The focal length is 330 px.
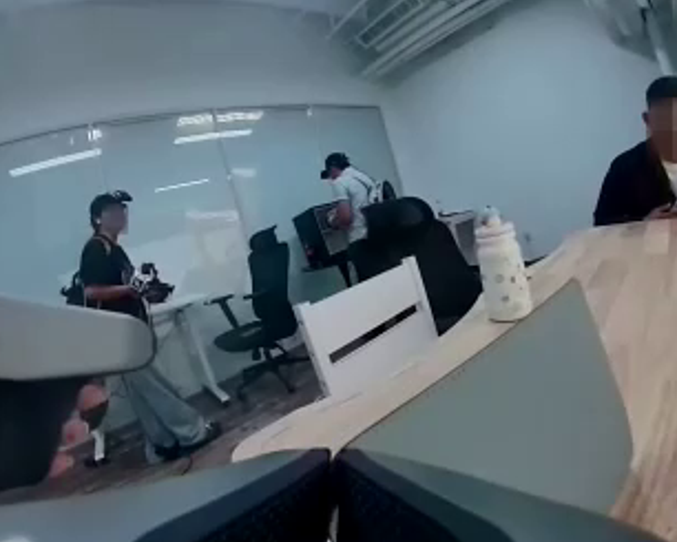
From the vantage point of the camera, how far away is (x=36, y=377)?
0.099m

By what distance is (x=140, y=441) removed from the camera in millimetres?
1864

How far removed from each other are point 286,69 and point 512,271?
350.7 centimetres

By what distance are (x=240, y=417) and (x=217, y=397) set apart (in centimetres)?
37.5

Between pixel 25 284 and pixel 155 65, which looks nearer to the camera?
pixel 25 284

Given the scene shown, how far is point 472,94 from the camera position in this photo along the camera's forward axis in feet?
10.443

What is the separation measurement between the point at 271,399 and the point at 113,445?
3.829 ft

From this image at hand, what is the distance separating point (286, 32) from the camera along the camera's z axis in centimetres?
316.6

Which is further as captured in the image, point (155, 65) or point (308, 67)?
point (308, 67)

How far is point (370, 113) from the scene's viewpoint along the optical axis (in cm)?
391.6

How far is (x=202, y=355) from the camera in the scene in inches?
91.61

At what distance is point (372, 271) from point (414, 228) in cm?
29.7

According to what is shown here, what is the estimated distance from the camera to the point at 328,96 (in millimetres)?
3502

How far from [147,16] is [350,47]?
234.4cm

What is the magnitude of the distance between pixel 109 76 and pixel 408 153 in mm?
3309

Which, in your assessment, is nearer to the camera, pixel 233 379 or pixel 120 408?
pixel 120 408

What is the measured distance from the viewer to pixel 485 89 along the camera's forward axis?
306.0 cm

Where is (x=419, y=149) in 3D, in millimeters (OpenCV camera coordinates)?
(986, -1495, 3900)

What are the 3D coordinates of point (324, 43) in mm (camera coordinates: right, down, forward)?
(-163, -2648, 3454)

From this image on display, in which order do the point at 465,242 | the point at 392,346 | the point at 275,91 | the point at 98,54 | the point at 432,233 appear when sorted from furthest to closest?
the point at 465,242, the point at 275,91, the point at 98,54, the point at 432,233, the point at 392,346

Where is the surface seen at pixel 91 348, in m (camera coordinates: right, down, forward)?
(-0.105, 0.032, 0.120)

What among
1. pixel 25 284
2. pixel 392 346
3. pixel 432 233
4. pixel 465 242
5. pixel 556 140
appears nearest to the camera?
pixel 392 346

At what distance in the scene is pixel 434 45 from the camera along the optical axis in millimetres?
3319
